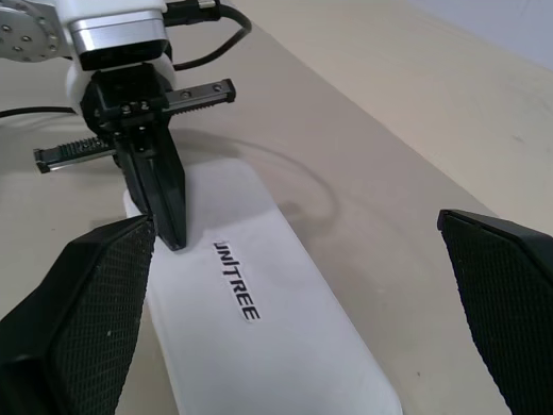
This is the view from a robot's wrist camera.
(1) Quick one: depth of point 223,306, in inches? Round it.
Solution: 8
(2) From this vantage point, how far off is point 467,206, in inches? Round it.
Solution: 14
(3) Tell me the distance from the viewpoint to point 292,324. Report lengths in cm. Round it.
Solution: 21
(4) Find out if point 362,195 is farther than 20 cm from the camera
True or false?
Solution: true
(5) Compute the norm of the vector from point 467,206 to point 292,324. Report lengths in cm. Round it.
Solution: 21
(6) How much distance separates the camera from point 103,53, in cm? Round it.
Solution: 20
